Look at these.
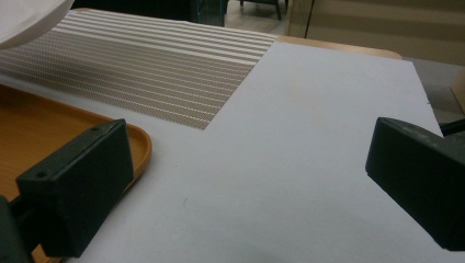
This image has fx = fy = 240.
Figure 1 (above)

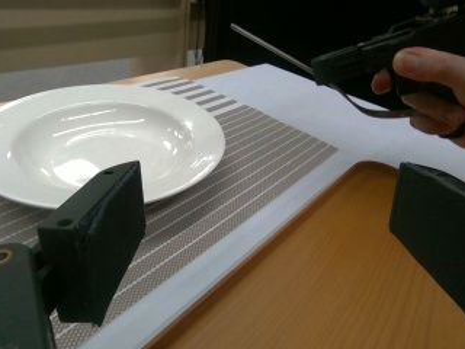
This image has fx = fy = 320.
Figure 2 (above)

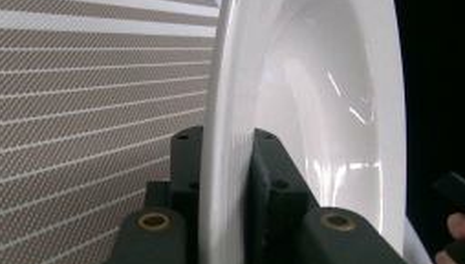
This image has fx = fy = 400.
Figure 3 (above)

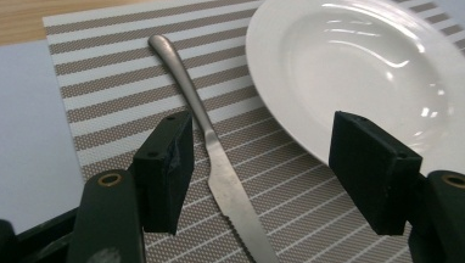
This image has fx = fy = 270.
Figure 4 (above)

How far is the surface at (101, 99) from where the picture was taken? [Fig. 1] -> 25.7 cm.
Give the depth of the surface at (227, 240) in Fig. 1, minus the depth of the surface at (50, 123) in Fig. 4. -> -4.4 cm.
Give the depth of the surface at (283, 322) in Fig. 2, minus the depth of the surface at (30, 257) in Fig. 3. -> 4.5 cm.
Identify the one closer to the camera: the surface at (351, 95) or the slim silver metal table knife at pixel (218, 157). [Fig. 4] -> The slim silver metal table knife at pixel (218, 157).
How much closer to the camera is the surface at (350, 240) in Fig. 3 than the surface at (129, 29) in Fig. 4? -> 16.5 cm.
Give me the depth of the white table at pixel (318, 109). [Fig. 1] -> 24.8 cm.
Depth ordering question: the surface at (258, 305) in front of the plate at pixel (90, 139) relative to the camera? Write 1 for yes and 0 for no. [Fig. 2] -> 1
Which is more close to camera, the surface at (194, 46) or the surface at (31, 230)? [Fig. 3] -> The surface at (31, 230).
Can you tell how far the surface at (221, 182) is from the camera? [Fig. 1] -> 17.3 cm.
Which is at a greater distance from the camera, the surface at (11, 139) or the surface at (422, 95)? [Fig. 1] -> The surface at (422, 95).
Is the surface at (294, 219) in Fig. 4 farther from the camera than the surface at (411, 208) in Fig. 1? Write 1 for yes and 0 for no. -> 1
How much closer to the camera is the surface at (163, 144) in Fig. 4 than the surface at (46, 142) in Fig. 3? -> 10.0 cm.
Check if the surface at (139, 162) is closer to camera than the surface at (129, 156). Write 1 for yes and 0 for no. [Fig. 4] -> 1
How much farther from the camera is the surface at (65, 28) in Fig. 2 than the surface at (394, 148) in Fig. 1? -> 129.7 cm.
